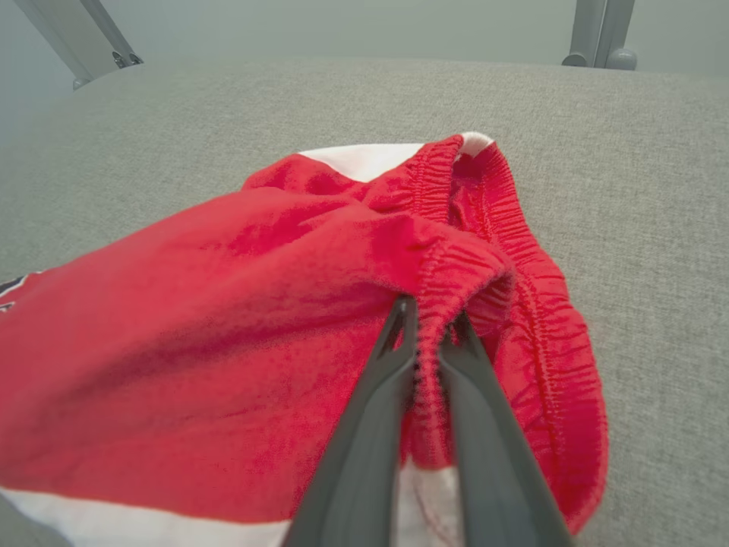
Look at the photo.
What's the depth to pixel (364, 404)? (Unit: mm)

69

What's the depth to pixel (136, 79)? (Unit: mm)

404

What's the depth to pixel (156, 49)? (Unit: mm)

789

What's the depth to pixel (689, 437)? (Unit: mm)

105

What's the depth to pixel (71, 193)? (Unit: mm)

292

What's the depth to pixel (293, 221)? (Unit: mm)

153

